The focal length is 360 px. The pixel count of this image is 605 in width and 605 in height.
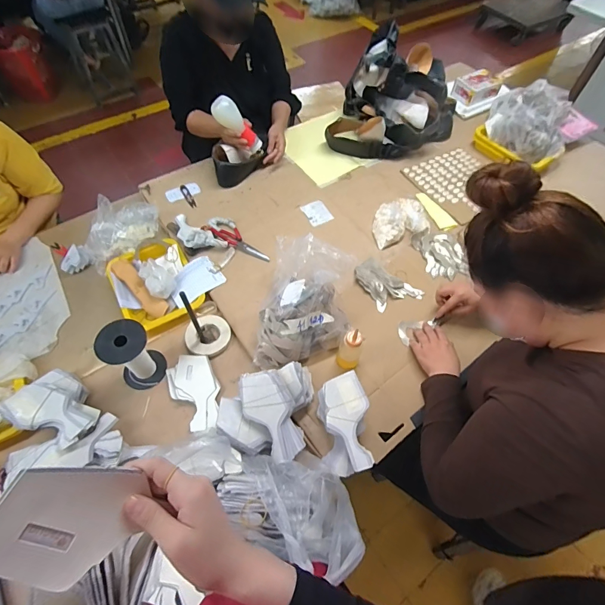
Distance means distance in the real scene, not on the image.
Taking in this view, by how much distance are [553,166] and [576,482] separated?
109.4 cm

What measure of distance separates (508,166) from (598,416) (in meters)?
0.349

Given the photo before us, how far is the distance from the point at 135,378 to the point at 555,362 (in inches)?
32.28

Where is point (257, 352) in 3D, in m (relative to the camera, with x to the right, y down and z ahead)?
(-0.101, 0.112, 0.818)

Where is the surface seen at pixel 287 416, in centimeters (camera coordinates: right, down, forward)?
(-3.0, 22.1, 70.8)

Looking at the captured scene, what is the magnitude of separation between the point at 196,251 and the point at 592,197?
1.167 metres

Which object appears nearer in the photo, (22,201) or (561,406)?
(561,406)

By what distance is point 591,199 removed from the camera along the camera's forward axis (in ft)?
3.554

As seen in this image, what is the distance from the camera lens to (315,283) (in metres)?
0.782

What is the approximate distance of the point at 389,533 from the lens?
1259 mm

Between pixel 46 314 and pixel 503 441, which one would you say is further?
pixel 46 314

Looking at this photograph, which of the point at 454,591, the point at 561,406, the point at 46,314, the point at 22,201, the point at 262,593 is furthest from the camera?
the point at 454,591

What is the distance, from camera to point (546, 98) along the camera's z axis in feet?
3.866

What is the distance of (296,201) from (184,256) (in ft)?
1.211

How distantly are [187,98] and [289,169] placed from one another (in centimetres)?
38.0

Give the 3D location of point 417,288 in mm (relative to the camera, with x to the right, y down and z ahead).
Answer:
(299, -37, 948)

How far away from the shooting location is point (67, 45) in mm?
2050

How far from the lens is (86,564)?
283mm

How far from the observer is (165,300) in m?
0.923

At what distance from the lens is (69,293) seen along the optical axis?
3.131 ft

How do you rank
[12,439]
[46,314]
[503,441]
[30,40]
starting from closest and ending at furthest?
[503,441] < [12,439] < [46,314] < [30,40]

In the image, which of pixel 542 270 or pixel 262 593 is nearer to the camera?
pixel 262 593

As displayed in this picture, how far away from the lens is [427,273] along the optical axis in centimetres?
98.3
